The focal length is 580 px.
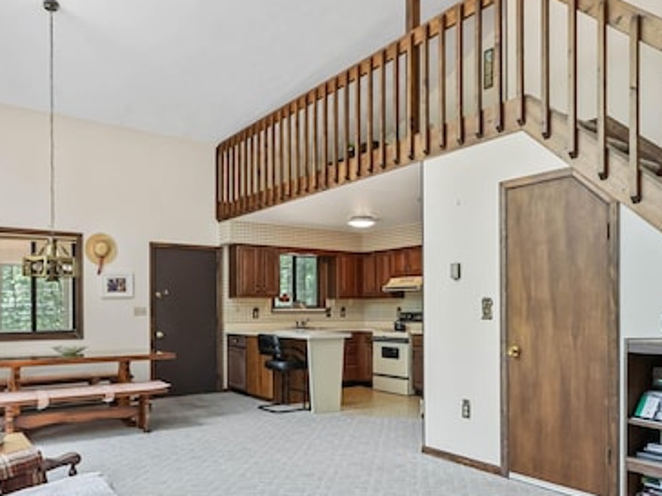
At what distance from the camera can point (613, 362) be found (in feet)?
11.4

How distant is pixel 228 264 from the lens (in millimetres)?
8252

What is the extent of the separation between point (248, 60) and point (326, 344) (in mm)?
3311

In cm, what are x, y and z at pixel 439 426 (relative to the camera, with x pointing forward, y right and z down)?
(467, 89, 148)

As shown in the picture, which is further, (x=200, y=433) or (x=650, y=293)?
(x=200, y=433)

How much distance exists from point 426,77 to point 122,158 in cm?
439

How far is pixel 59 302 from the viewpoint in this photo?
7.26 m

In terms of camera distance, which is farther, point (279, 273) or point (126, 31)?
point (279, 273)

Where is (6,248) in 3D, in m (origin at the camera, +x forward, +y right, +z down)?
(7.10, -3.92, 0.02)

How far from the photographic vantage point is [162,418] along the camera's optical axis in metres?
6.30

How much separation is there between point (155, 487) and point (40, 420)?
1.91 meters

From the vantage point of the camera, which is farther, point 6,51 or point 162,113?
point 162,113

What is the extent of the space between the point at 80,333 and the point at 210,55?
3709 mm

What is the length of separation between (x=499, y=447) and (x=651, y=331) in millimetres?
1437

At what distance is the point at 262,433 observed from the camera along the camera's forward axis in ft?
18.0

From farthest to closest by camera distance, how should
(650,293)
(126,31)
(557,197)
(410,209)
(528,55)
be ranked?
(410,209) > (126,31) > (528,55) > (557,197) > (650,293)

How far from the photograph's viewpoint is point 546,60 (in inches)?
153

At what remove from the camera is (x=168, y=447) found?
4958mm

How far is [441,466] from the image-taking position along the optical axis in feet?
14.3

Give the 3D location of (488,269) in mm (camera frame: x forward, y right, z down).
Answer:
(4379, 1188, 175)

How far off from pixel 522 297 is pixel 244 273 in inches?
190

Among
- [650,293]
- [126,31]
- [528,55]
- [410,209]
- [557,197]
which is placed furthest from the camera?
[410,209]

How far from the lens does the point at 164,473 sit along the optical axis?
4.16m
